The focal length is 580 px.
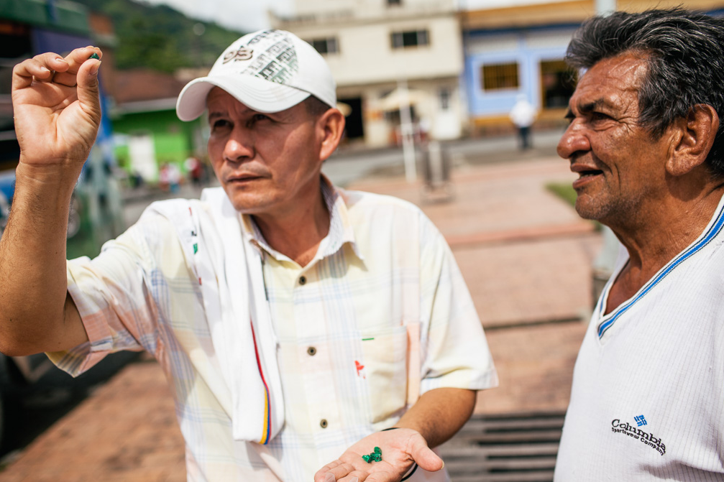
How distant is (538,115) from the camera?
31578 mm

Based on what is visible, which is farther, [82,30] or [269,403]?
[82,30]

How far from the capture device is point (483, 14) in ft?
106

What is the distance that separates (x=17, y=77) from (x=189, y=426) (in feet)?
3.35

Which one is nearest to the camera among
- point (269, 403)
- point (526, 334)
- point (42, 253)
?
point (42, 253)

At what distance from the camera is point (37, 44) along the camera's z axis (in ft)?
15.2

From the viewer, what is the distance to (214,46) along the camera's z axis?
200 feet

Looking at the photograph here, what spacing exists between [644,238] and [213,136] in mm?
1302

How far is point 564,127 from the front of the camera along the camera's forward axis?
2754 centimetres

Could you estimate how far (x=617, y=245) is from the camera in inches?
162

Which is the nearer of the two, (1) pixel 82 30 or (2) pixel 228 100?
(2) pixel 228 100

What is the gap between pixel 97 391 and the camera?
191 inches

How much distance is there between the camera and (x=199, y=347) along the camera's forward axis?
1.64 m

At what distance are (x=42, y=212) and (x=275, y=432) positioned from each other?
798 mm

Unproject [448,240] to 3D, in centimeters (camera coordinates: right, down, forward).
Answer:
(127, -1, 854)

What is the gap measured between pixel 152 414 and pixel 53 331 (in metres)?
3.16

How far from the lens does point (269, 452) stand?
1598 mm

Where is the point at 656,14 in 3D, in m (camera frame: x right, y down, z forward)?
(0.80, -0.61, 1.57)

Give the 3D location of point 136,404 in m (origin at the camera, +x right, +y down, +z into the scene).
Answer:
(-1.75, 1.27, 4.51)

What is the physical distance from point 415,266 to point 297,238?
388mm

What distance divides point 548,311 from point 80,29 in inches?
200

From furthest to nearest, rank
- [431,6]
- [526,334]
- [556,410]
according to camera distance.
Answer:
1. [431,6]
2. [526,334]
3. [556,410]

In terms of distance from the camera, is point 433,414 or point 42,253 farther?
point 433,414
